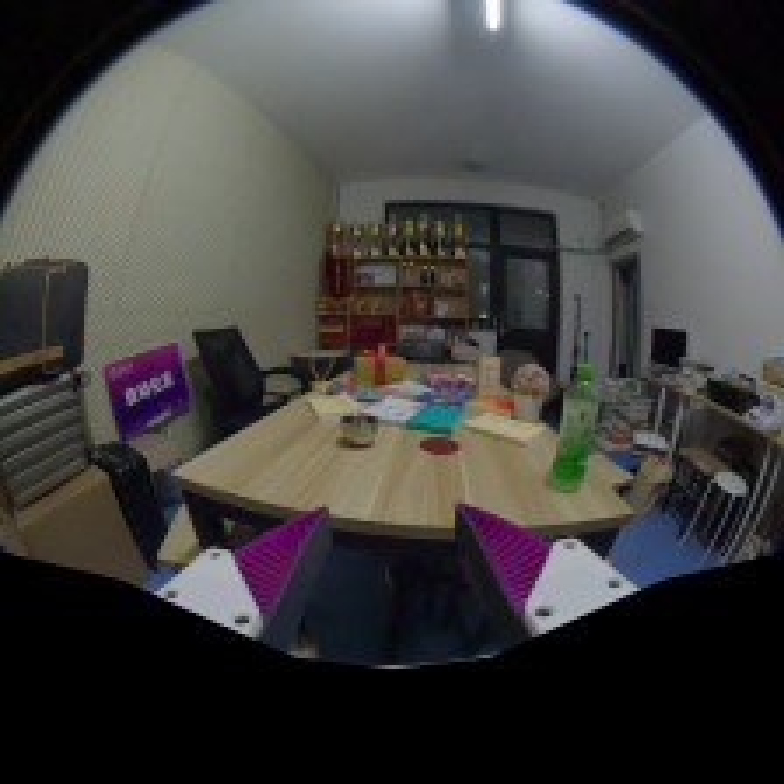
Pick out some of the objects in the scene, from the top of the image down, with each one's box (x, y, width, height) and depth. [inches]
1. gold trophy: [326, 220, 17, 39], 136.9 in
2. black office chair: [192, 326, 116, 112], 65.7 in
3. black office chair: [396, 340, 52, 24], 108.7 in
4. purple sign: [105, 343, 84, 98], 50.7 in
5. yellow gift box: [354, 346, 52, 39], 47.2 in
6. green plastic bottle: [550, 364, 48, 130], 15.9 in
7. flower pot: [514, 396, 28, 28], 32.1 in
8. teal book: [406, 406, 60, 28], 31.8 in
9. metal bowl: [340, 413, 38, 31], 25.1 in
10. red round coaster: [420, 438, 38, 17], 26.4 in

